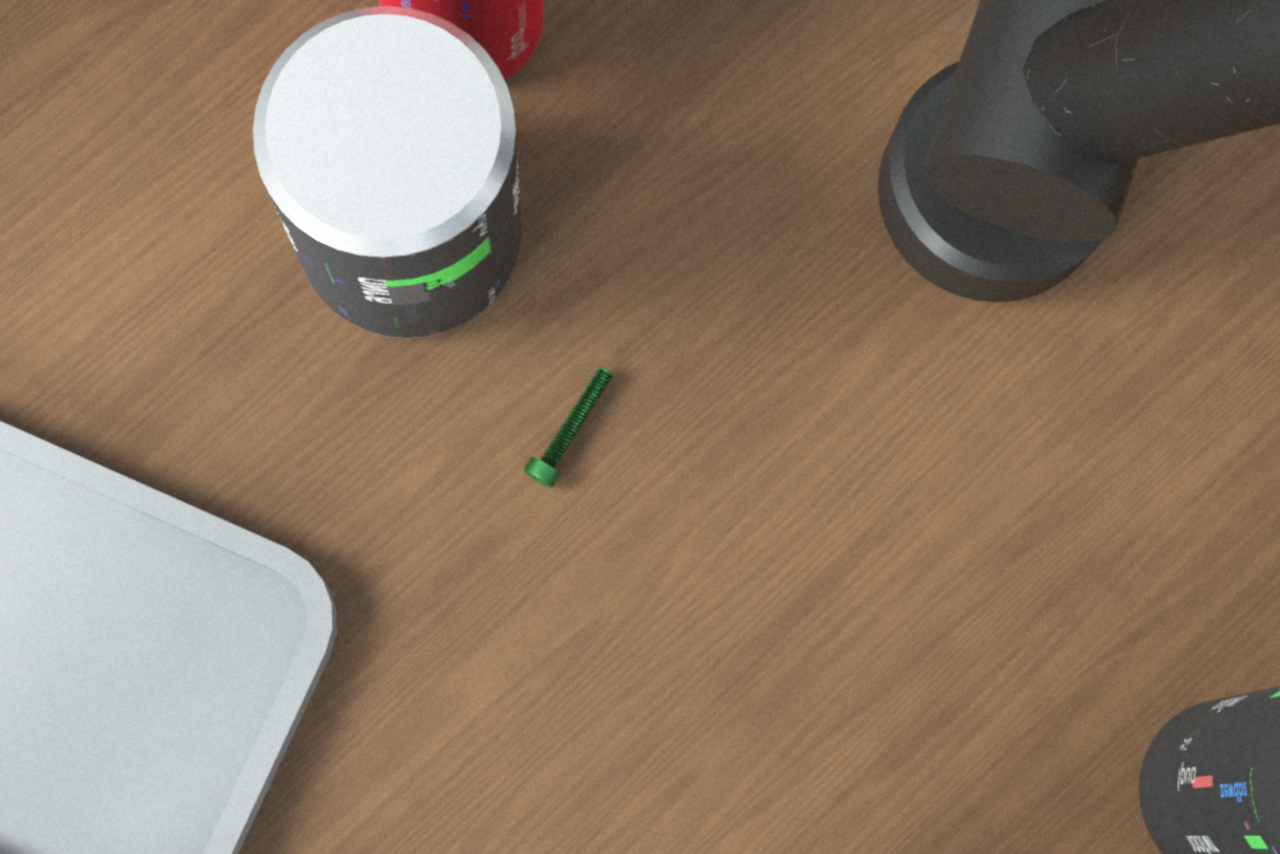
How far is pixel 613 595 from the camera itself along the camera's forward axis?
0.700 metres

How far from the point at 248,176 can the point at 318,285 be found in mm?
61

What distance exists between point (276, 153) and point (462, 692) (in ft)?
0.613

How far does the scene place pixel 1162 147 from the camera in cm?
58.7

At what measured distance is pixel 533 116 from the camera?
0.729 metres

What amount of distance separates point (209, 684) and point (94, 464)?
7.8 cm

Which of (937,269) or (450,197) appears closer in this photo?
(450,197)

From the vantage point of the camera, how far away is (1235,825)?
1.971 ft

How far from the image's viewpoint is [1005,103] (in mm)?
612

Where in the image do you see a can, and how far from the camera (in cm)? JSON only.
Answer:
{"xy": [393, 169], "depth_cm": 61.0}

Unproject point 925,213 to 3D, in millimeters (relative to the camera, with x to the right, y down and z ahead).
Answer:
(91, -68, 691)

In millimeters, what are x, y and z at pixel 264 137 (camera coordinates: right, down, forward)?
(-105, -81, 611)

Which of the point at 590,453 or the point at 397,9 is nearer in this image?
the point at 397,9

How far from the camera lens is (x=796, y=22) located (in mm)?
738

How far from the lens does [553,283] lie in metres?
0.719

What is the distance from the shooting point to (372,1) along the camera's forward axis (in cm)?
73.4

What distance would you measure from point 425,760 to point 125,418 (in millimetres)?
148

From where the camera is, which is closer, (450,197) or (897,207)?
(450,197)
